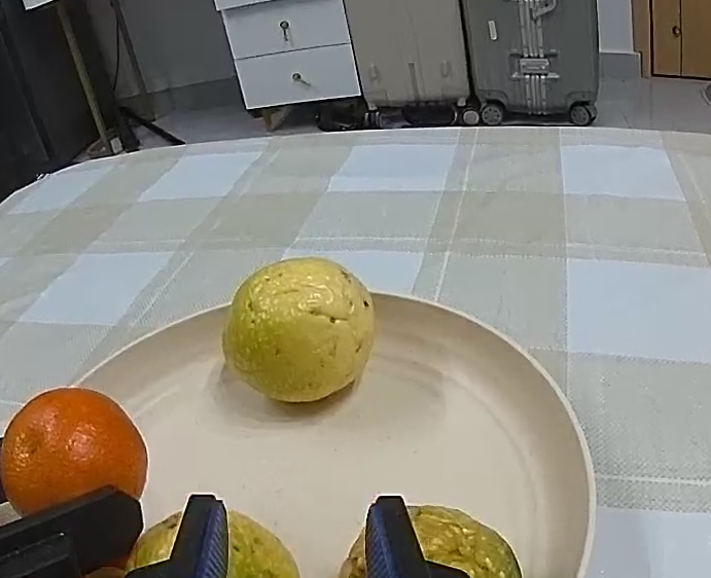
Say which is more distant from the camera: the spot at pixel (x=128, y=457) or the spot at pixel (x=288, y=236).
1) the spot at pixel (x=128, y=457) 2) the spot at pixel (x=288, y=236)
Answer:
2)
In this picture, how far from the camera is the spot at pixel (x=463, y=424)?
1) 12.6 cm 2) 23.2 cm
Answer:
2)
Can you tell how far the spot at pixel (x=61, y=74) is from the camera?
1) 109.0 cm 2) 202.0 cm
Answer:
2)
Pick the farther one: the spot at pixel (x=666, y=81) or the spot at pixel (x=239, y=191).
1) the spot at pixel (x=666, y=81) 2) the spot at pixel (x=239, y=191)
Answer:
1)
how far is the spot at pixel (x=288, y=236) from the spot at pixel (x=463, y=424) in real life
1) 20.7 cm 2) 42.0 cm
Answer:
1)
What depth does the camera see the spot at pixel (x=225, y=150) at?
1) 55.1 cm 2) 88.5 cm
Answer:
1)
